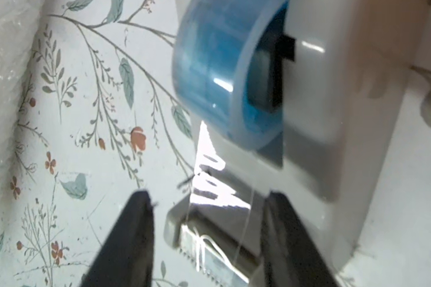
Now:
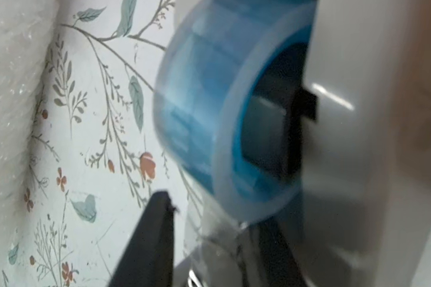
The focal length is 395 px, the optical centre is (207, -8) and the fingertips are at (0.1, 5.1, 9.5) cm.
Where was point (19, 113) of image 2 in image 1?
[7, 99]
